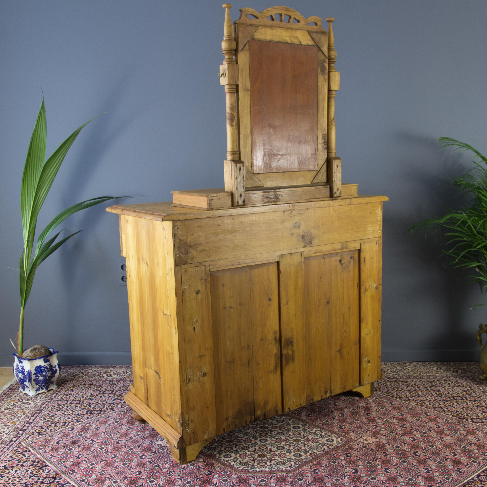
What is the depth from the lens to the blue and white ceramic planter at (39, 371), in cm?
278.7
